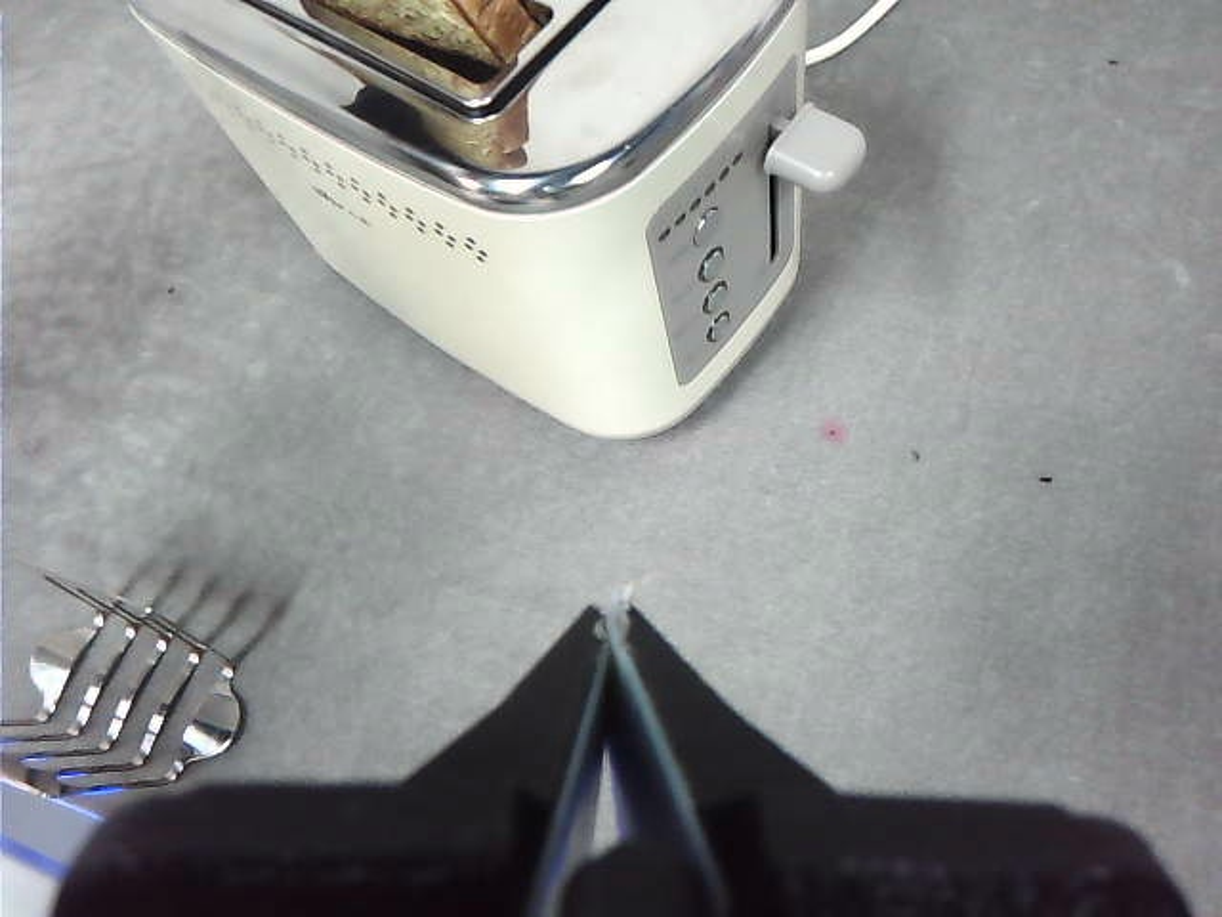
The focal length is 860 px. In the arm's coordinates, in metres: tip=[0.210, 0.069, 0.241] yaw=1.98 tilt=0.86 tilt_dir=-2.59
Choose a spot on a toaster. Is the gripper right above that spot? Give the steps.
Toaster: at (575, 211)
Going straight down, the gripper lands at: (715, 794)
Offset right in the image ≈ -0.025 m
Offset up in the image ≈ 0.143 m
Image right, in the arm's axes = (cos(yaw), sin(yaw)) = (cos(1.98), sin(1.98)) = (-0.398, 0.917)
Image up, in the arm's axes = (-sin(yaw), cos(yaw)) = (-0.917, -0.398)
Move = offset right · image right + offset up · image up = -0.025 · (-0.398, 0.917) + 0.143 · (-0.917, -0.398) = (-0.121, -0.080) m
Goal = tip + move = (0.210, 0.069) + (-0.121, -0.080) = (0.089, -0.011) m
Distance to move = √((-0.121)² + (-0.080)²) = 0.145 m
Lined up (within 0.02 m)? 0.145 ≥ 0.02, so no
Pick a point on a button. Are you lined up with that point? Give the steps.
Button: at (715, 258)
Going straight down, the gripper lands at: (715, 794)
Offset right in the image ≈ 0.014 m
Offset up in the image ≈ 0.173 m
Image right, in the arm's axes = (cos(yaw), sin(yaw)) = (cos(1.98), sin(1.98)) = (-0.398, 0.917)
Image up, in the arm's axes = (-sin(yaw), cos(yaw)) = (-0.917, -0.398)
Move = offset right · image right + offset up · image up = 0.014 · (-0.398, 0.917) + 0.173 · (-0.917, -0.398) = (-0.164, -0.056) m
Goal = tip + move = (0.210, 0.069) + (-0.164, -0.056) = (0.046, 0.013) m
Distance to move = √((-0.164)² + (-0.056)²) = 0.173 m
Lined up (within 0.02 m)? 0.173 ≥ 0.02, so no
